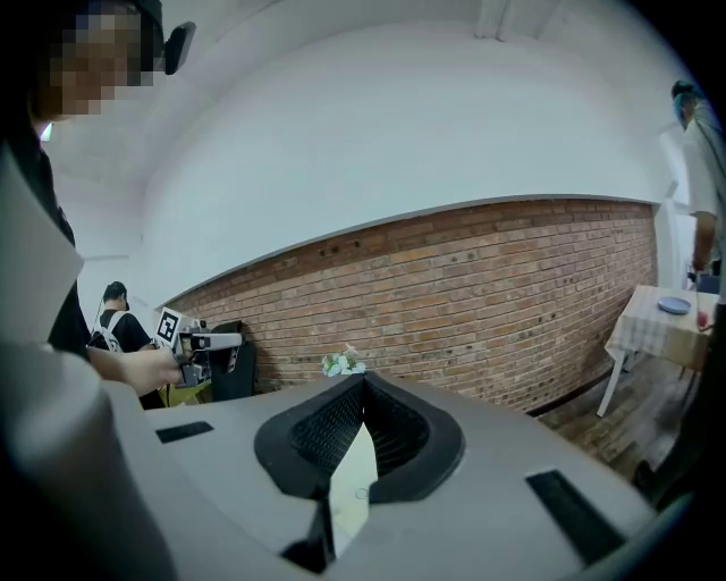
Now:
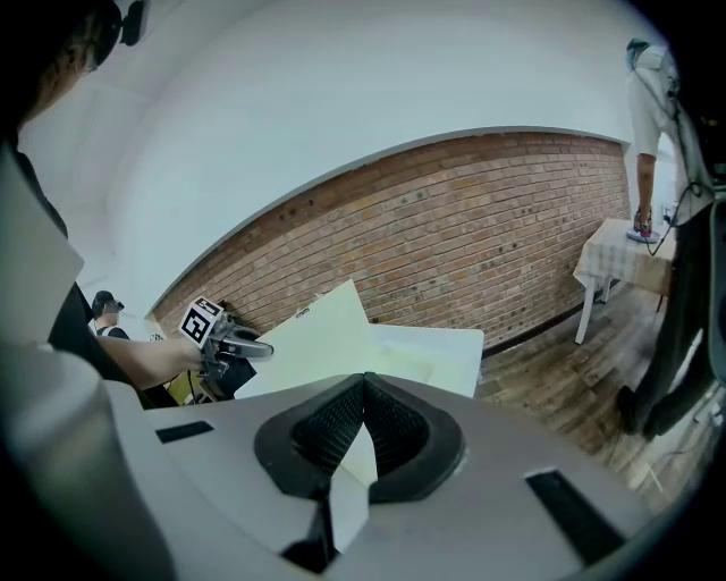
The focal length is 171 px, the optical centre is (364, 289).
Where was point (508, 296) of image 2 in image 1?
[540, 367]
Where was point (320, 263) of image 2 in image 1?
[354, 309]
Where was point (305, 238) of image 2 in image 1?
[343, 280]
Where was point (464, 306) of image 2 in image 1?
[496, 375]
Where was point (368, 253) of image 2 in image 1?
[407, 308]
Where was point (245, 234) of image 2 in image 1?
[279, 261]
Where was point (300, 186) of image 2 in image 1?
[351, 227]
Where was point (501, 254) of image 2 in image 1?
[540, 324]
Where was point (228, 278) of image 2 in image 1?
[251, 300]
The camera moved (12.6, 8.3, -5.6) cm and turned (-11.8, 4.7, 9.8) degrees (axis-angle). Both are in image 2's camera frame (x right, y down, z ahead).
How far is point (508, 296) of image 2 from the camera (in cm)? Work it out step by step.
Same point in image 1: (540, 367)
Lens distortion: too large to triangulate
Depth ≈ 93.3 cm
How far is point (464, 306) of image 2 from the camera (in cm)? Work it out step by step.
Same point in image 1: (496, 375)
Lens distortion: too large to triangulate
Depth ≈ 98.0 cm
